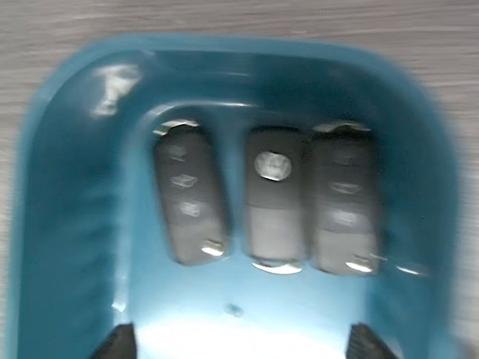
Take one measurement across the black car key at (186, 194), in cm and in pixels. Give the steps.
Real size ≈ 3.0 cm
Edges: (161, 200), (222, 188)
Apparent size = √((222 - 161)² + (200 - 188)²) = 62 px
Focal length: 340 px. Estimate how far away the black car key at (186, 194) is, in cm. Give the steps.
Depth = focal length × real size / apparent size = 340 × 3.0 / 62 = 16.5 cm
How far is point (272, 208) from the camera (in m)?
0.16
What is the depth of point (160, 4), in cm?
19.2
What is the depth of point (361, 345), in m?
0.09
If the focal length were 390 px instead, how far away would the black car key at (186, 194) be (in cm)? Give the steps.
Depth = focal length × real size / apparent size = 390 × 3.0 / 62 = 18.9 cm
